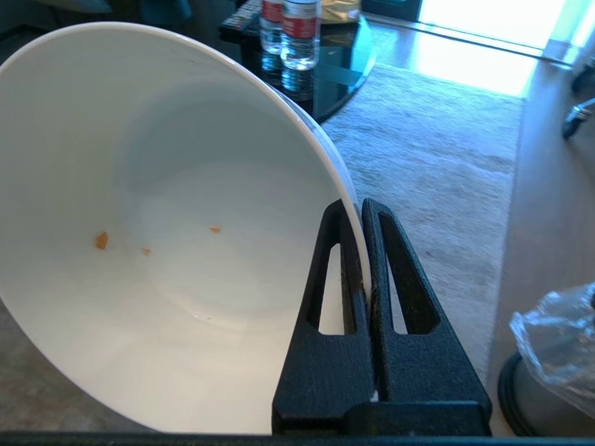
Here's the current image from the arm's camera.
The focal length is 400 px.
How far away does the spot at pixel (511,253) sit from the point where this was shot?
39.8 inches
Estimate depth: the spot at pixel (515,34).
72.5 inches
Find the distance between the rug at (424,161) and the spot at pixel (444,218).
9.4 inches
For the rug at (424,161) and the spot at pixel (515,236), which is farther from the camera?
The rug at (424,161)
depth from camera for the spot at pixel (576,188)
46.3 inches
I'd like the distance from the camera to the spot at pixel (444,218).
42.7 inches
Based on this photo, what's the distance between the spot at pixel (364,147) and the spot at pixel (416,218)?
13.4 inches
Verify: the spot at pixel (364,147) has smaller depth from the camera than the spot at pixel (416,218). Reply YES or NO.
NO
